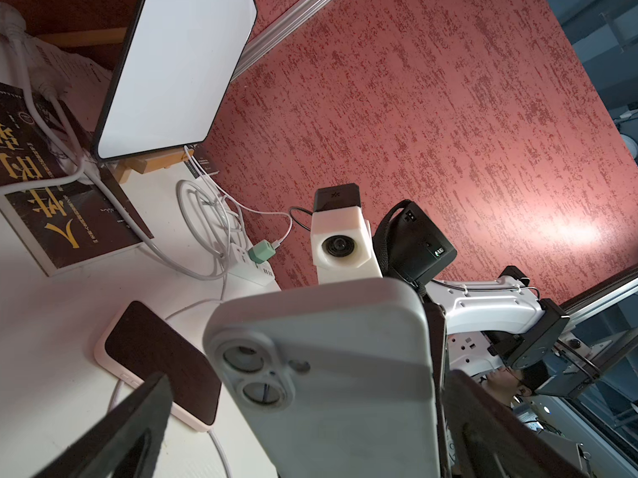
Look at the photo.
How far do the arm's fingertips sit from the book at (68, 223)?
A: 17.8 inches B: 25.7 inches C: 12.3 inches
C
